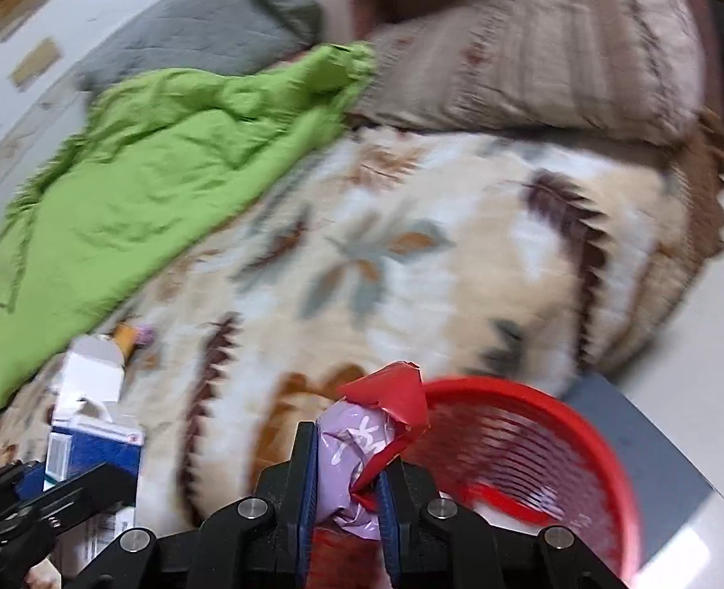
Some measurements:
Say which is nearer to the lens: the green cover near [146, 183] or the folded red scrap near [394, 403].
the folded red scrap
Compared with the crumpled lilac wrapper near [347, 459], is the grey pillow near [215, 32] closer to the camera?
no
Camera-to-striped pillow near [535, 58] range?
0.336 metres
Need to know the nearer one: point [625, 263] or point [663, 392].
point [625, 263]
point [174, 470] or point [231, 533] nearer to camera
point [231, 533]
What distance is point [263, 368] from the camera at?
0.317 metres
